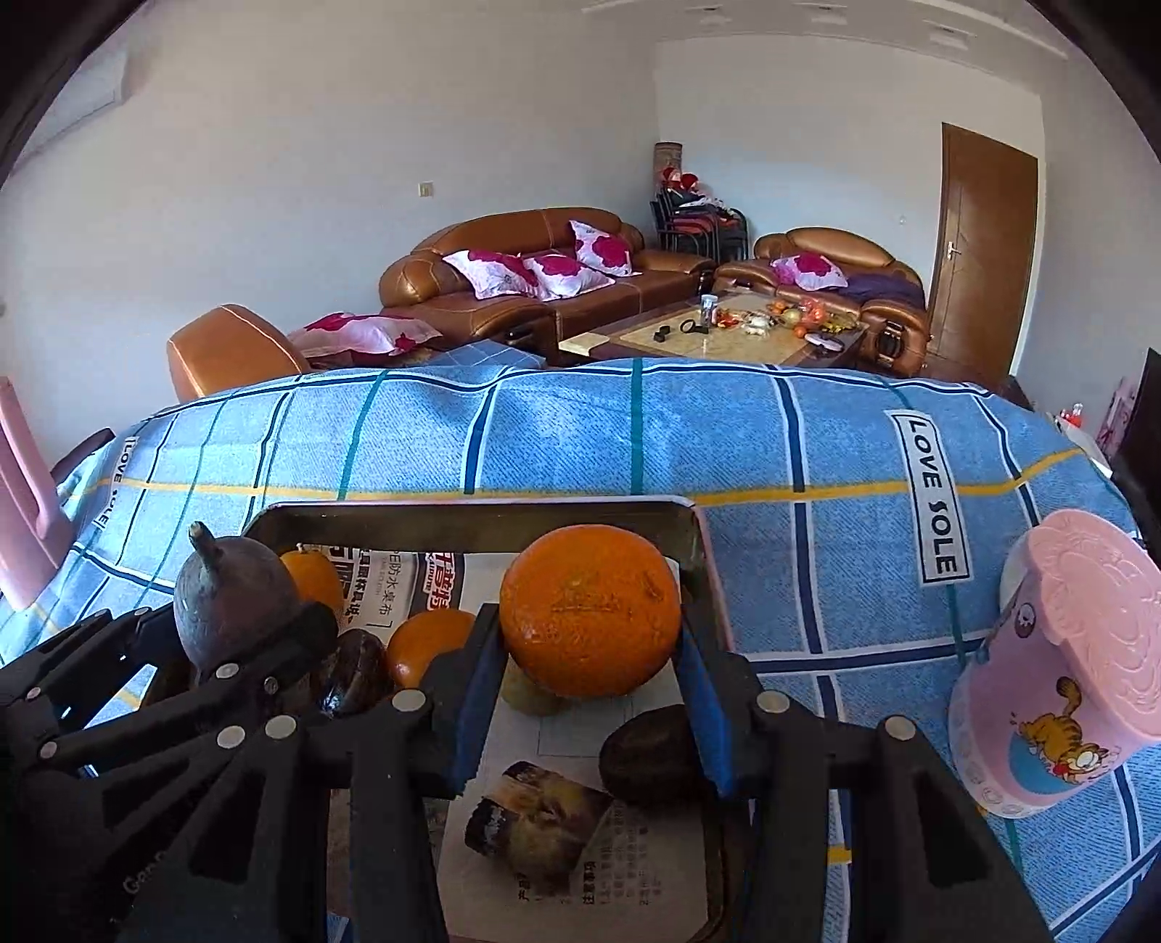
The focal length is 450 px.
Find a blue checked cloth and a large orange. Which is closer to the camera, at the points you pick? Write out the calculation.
Blue checked cloth: at (860, 600), depth ~ 16.8 cm
Large orange: at (590, 603), depth ~ 9.7 cm
Compare the depths: 9.7 < 16.8
Answer: large orange
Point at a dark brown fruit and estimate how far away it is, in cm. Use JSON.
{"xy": [236, 594], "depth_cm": 9.8}
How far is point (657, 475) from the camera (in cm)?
20.6
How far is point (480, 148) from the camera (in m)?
2.12
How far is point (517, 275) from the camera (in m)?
1.98
